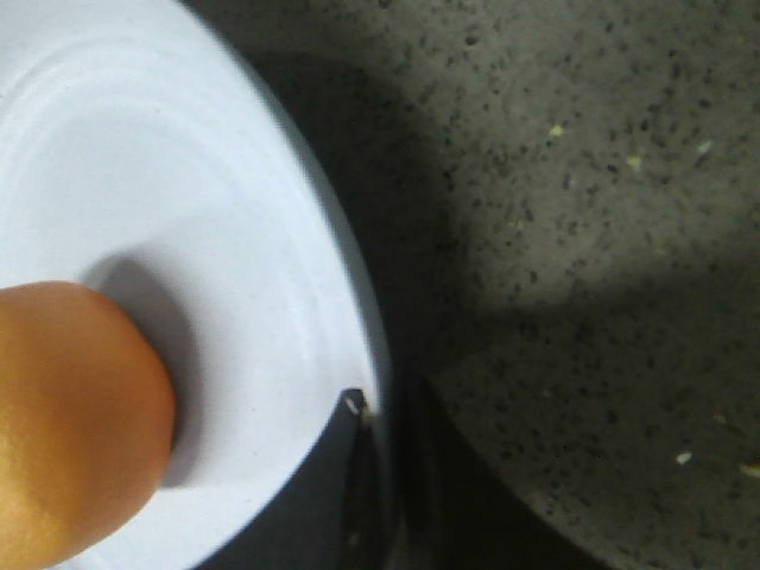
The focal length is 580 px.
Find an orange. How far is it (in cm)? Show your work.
Position in the image: (86, 388)
Edges: (87, 289), (87, 546)
Size in pixels = 546 - 289 = 257 px
Actual size ~ 6.5 cm
Depth = focal length * actual size / size in pixels = 580 * 6.5 / 257 = 14.7 cm
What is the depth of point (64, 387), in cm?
13.4
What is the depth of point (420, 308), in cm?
14.3
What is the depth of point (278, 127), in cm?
10.8
